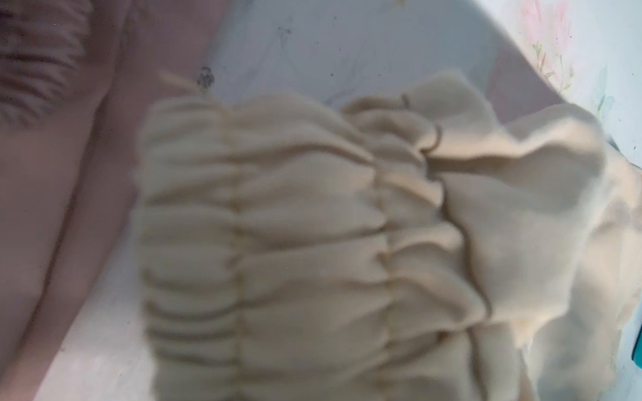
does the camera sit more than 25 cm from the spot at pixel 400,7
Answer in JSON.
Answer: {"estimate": false}
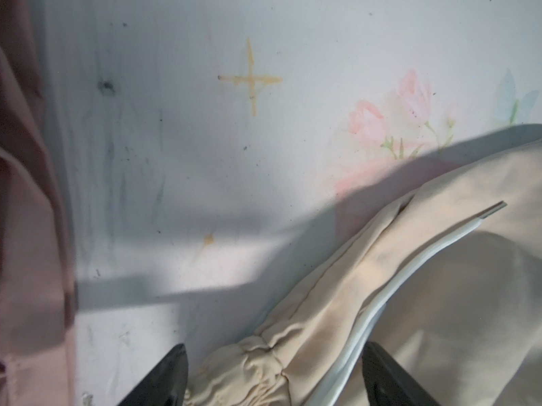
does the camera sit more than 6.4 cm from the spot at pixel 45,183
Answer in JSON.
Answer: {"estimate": true}
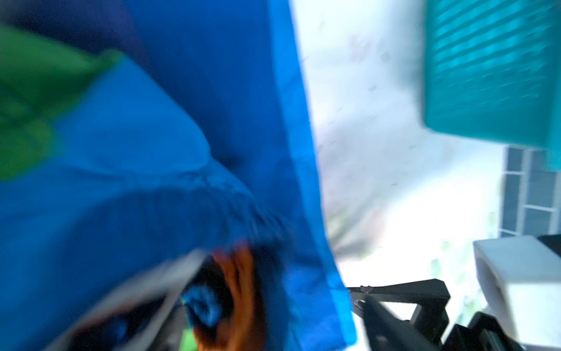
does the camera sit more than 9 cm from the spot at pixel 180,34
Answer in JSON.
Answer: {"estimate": true}
